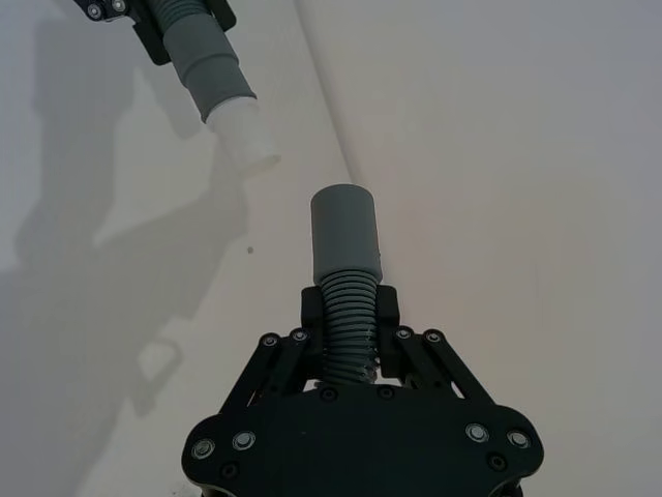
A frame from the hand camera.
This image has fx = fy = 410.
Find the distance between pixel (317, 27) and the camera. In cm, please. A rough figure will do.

37 cm

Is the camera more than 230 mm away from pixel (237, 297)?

Yes

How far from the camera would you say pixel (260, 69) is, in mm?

338 mm

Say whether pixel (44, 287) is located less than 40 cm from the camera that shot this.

Yes

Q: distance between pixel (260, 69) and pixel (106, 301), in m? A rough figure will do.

0.22 m

